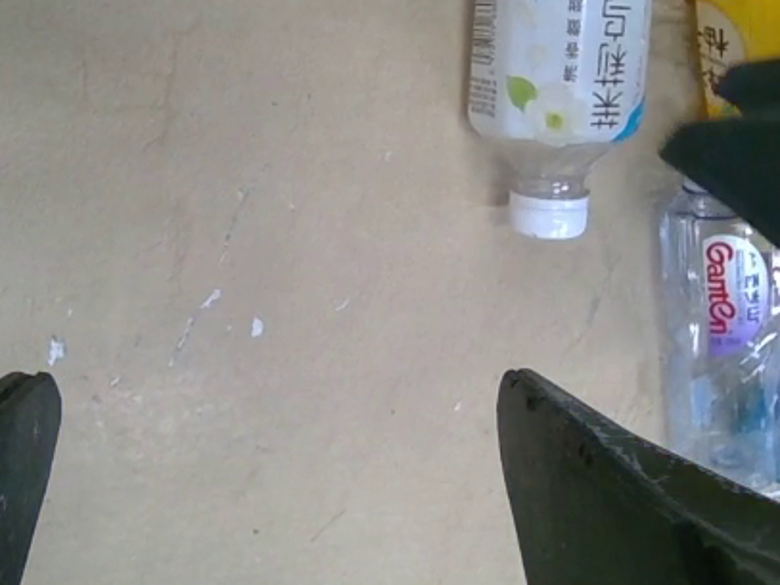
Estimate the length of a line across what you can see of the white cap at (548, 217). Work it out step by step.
Physical size ≈ 2.9 cm
Edges: (510, 216), (587, 218)
Size in pixels = sqrt((587 - 510)^2 + (218 - 216)^2) = 77 px
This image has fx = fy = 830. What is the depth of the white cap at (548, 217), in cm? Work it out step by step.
Depth = focal length * physical size / size in pixels = 830 * 2.9 / 77 = 31.3 cm
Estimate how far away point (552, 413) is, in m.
0.118
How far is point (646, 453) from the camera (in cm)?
10.1
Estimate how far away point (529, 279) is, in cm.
36.8
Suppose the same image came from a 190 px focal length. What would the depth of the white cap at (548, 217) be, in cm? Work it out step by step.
Depth = focal length * physical size / size in pixels = 190 * 2.9 / 77 = 7.2 cm
